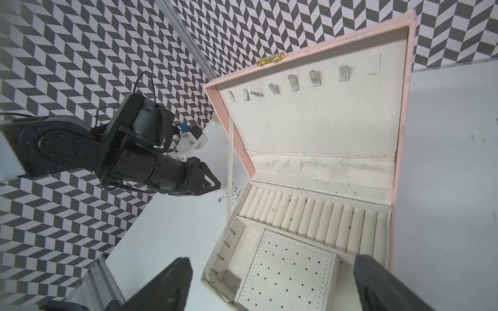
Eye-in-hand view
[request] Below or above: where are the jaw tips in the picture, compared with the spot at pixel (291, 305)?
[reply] Above.
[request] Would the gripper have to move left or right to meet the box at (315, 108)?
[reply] Right.
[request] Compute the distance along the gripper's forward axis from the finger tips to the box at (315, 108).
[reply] 0.15 metres.
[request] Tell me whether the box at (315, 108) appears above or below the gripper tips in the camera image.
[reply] Above.
